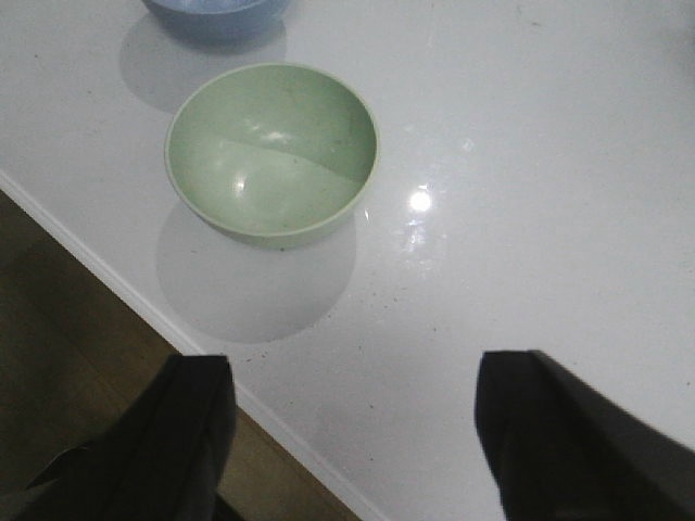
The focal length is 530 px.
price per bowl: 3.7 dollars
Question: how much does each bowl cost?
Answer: 3.7 dollars

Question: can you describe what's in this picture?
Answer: a pale green bowl sits on a shiny white table near its edge, with part of a blue item behind it, a dark brown floor below and two black gripper fingers in front.

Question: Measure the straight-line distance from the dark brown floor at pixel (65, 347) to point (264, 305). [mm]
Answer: They're about 850 millimeters apart.

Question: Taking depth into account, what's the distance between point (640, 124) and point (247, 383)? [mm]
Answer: Approximately 361 millimeters.

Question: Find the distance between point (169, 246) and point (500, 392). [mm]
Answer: Around 307 millimeters.

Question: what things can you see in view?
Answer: green bowl, part of a blue bowl-like item, white table, brown floor, black gripper fingers

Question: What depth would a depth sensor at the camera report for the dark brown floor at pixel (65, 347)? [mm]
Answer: Close to 1032 millimeters.

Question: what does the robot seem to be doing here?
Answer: it may be about to pick up or move a bowl, but it isn't holding anything yet.

